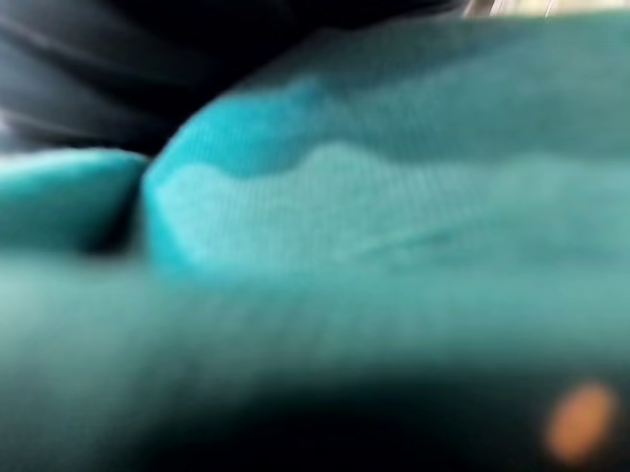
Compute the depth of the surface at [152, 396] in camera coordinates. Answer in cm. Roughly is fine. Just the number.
7
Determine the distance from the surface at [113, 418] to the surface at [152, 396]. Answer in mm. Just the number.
8
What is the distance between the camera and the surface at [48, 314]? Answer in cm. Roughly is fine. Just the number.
7
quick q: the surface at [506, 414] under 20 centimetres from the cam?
yes
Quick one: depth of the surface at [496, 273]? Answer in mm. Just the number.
87
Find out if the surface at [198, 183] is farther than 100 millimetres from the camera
no
